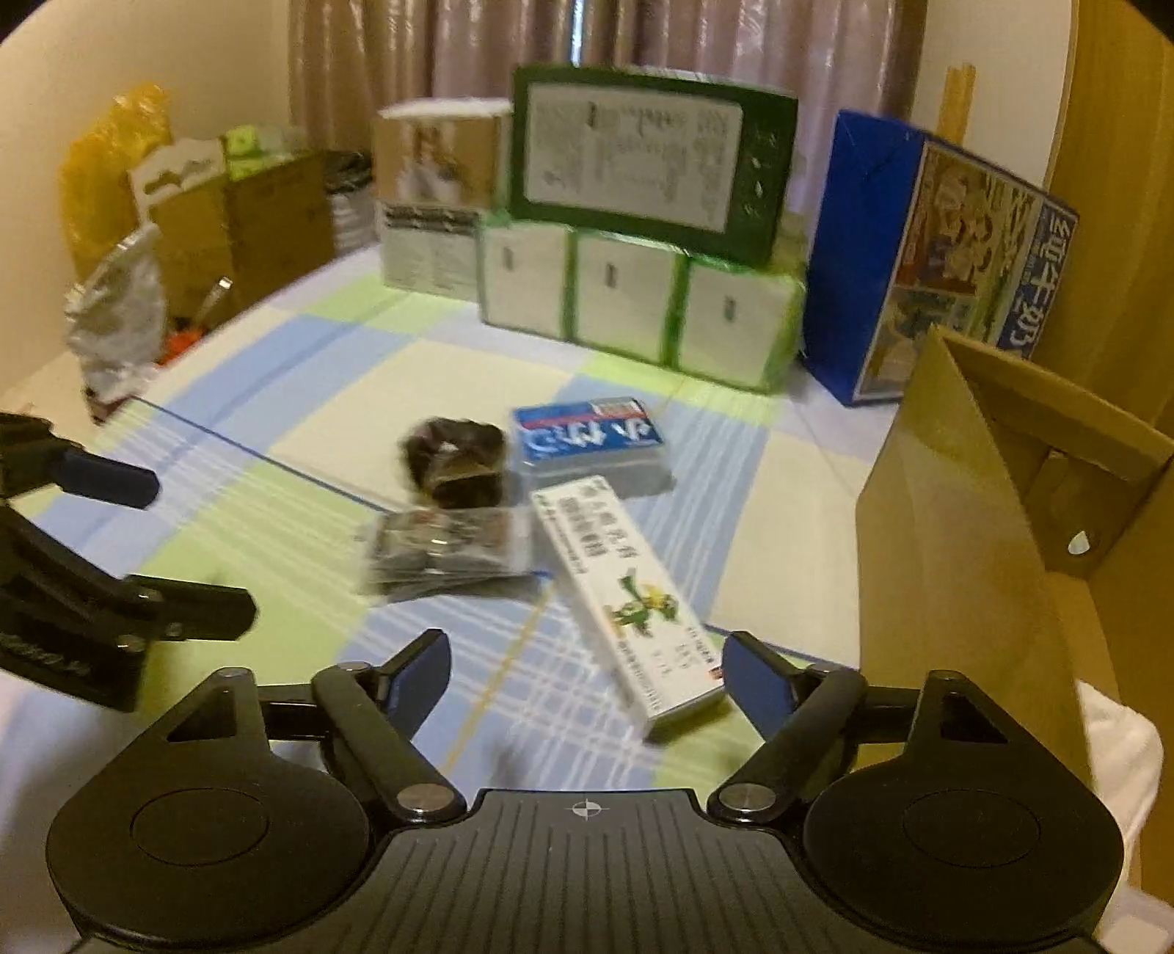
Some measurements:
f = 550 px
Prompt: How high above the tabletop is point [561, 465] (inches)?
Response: 1.0 inches

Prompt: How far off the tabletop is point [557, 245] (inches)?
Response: 3.2 inches

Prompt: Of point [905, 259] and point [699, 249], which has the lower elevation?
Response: Point [699, 249]

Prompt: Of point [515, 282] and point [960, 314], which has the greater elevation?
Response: Point [960, 314]

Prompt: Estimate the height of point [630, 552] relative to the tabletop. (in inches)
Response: 1.1 inches

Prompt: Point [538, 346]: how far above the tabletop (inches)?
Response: 0.0 inches

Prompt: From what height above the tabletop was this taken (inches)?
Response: 8.4 inches

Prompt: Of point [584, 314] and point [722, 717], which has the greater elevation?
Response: Point [584, 314]

